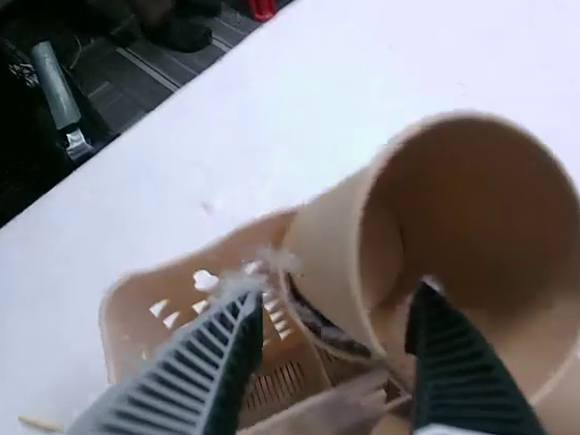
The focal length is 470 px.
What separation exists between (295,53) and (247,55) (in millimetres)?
41

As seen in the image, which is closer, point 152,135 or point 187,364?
point 187,364

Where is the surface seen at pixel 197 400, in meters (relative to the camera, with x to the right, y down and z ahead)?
(-0.018, 0.036, 0.094)

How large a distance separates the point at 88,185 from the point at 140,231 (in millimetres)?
60

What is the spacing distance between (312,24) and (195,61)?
101.8 cm

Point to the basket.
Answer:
(153, 320)

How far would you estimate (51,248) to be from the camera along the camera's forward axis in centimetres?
33.9

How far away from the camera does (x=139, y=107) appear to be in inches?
50.52

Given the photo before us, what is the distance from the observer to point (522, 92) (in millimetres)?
349

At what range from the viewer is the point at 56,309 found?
1.055 ft

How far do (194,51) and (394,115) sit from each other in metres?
1.127

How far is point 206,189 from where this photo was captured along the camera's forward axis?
34.7 centimetres

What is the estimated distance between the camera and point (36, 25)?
144.4 centimetres

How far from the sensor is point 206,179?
35.0 centimetres

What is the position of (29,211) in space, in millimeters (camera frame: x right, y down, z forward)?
(-197, -4, 352)

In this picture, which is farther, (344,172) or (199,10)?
(199,10)

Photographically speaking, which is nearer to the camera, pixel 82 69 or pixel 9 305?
pixel 9 305

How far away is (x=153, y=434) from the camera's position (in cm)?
8.4
